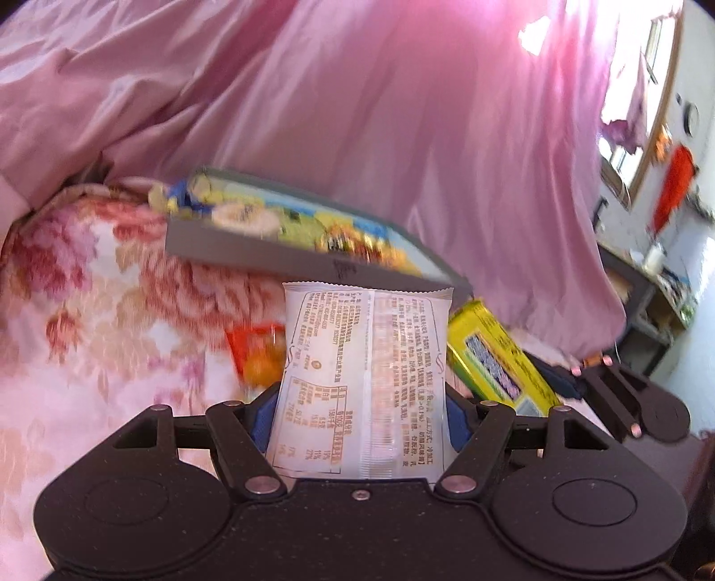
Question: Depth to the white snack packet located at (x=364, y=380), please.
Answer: 13.5 centimetres

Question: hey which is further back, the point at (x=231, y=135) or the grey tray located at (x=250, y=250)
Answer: The point at (x=231, y=135)

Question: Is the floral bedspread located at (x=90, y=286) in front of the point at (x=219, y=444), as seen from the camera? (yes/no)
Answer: No

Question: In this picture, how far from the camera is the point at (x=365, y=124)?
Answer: 50.1 centimetres

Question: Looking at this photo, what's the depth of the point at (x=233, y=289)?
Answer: 29.7 centimetres

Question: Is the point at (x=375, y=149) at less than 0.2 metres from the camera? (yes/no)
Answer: No

